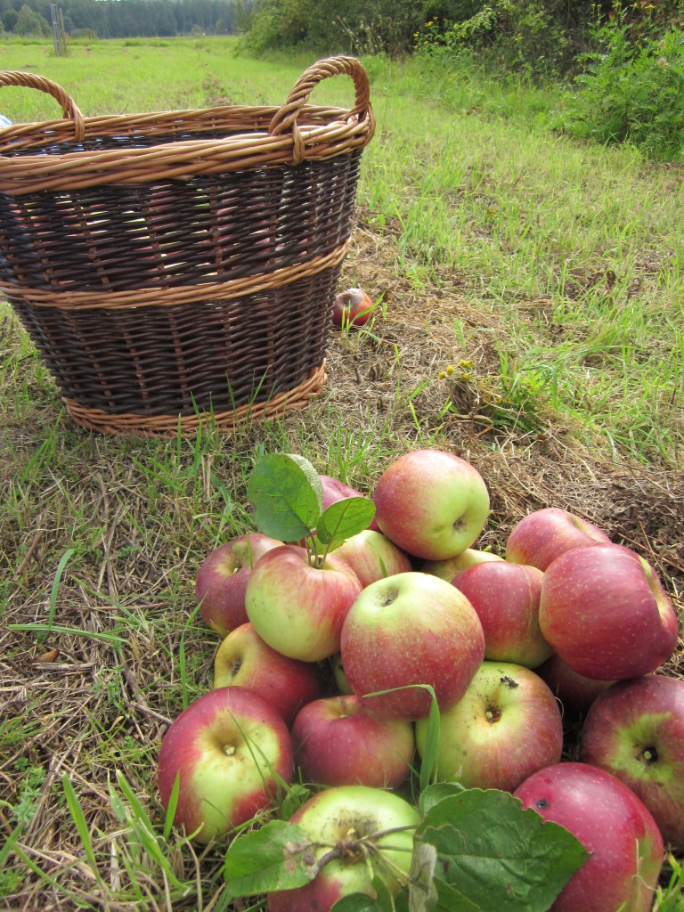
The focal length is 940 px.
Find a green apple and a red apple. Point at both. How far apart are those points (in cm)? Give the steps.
Green apple: pixel (498, 728), depth: about 52.2 cm
Red apple: pixel (224, 761), depth: about 51.4 cm
Difference in the image plane: about 15.1 cm
Depth difference = 52.2 - 51.4 = 0.8 cm
Total distance = sqrt(difference in the image plane^2 + depth difference^2) = sqrt(15.1^2 + 0.8^2) = 15.1 cm
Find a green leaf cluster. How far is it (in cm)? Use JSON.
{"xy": [443, 858], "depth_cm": 43.9}
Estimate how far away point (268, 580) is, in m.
0.55
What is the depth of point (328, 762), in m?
0.52
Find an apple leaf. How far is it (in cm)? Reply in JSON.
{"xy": [269, 860], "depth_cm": 44.9}
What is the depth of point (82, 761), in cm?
58.9
